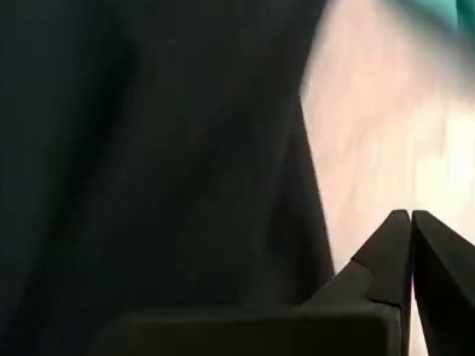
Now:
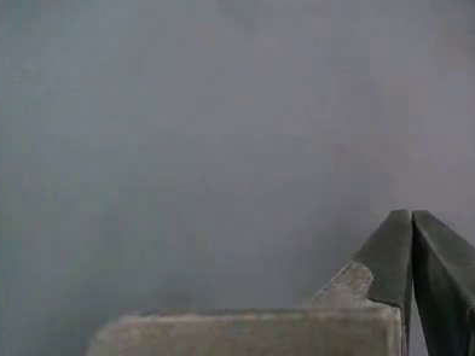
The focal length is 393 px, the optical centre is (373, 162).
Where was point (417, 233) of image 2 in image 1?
on the gripper
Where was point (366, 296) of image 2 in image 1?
on the gripper
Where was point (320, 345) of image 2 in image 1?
on the gripper
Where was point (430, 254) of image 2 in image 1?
on the gripper
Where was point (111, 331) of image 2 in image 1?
on the gripper
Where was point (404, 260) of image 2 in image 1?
on the gripper
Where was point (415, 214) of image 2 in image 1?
on the gripper
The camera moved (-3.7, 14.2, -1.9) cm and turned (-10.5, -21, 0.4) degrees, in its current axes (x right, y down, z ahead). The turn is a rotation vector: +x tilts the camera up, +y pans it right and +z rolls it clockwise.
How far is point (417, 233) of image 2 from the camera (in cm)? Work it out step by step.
In image 1: it moves with the camera, so can't triangulate
Depth ~ 9.1 cm
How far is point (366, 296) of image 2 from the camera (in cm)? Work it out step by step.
In image 1: it moves with the camera, so can't triangulate
Depth ~ 6.1 cm
